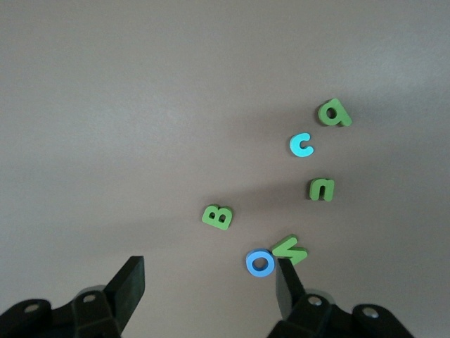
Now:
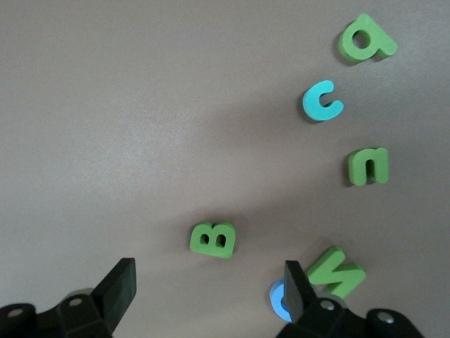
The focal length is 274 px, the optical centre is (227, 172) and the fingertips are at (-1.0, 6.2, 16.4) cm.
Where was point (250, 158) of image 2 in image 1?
[250, 169]
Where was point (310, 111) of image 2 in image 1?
[293, 149]
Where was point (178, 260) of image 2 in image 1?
[192, 226]
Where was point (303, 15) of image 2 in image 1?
[300, 89]
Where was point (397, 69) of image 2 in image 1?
[350, 134]
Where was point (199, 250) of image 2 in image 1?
[207, 222]
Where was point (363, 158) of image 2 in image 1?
[319, 184]
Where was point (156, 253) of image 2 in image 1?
[177, 219]
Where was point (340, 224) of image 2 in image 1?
[298, 221]
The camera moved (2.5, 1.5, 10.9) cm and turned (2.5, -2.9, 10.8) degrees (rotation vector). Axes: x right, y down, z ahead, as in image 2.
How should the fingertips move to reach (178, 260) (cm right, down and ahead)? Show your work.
Match in image 1: (192, 226)
Lens distortion: small
Without the rotation = (192, 226) rotated by (-2.5, 2.9, -10.8) degrees = (218, 243)
Parallax in x = 218 − 178 = 40 px
Pixels from centre = 218 − 227 = -9 px
Depth = (focal length × move right − pixels from centre × move ahead) / parallax = (274 × 2.5 − (-9) × 10.9) / 40 = (685 − (-98.1)) / 40 = 783.1 / 40 = 19.6 cm
Right of the camera = (x − centre x) × depth / focal length = (178 − 227) × 19.6 / 274 = -3.5 cm
Down from the camera = (y − centre y) × depth / focal length = (260 − 172) × 19.6 / 274 = 6.3 cm
Offset = (right, down, depth) − fingertips = (-3.5, 6.3, 19.6) − (-1.0, 6.2, 16.4) = (-2.5, 0.1, 3.2) cm
Between the fingers? no
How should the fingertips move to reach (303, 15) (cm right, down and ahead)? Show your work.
Match in image 1: (300, 89)
Lens distortion: small
Without the rotation = (300, 89) rotated by (-2.5, 2.9, -10.8) degrees = (298, 87)
Parallax in y = 87 − 15 = 72 px
Pixels from centre = 87 − 172 = -85 px
Depth = (focal length × move down − pixels from centre × move ahead) / parallax = (274 × 1.5 − (-85) × 10.9) / 72 = (411 − (-926.5)) / 72 = 1337.5 / 72 = 18.6 cm
Right of the camera = (x − centre x) × depth / focal length = (303 − 227) × 18.6 / 274 = 5.2 cm
Down from the camera = (y − centre y) × depth / focal length = (15 − 172) × 18.6 / 274 = -10.7 cm
Offset = (right, down, depth) − fingertips = (5.2, -10.7, 18.6) − (-1.0, 6.2, 16.4) = (6.2, -16.9, 2.2) cm
Between the fingers? no
